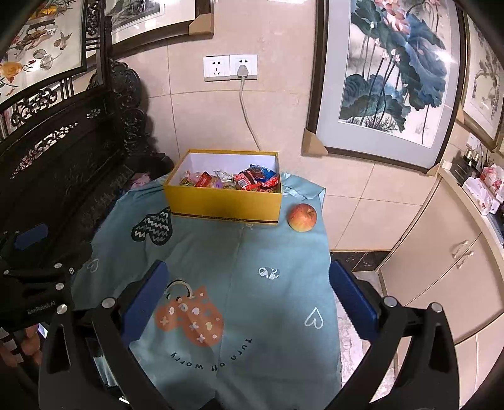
Question: Find the red apple in the camera frame (x right, y down, z forward) and report its coordinates in centimetres.
Answer: (13.9, 3.1, 50.2)

